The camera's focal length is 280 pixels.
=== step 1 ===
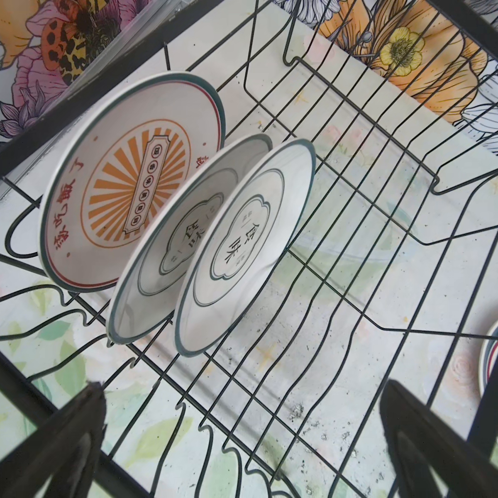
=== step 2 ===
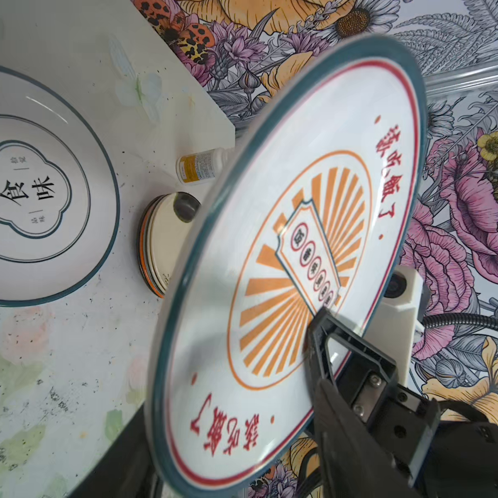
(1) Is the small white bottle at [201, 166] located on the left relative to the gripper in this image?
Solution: Yes
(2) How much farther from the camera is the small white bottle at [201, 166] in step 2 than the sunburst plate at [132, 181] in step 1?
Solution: 254 mm
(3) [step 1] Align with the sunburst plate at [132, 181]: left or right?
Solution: Left
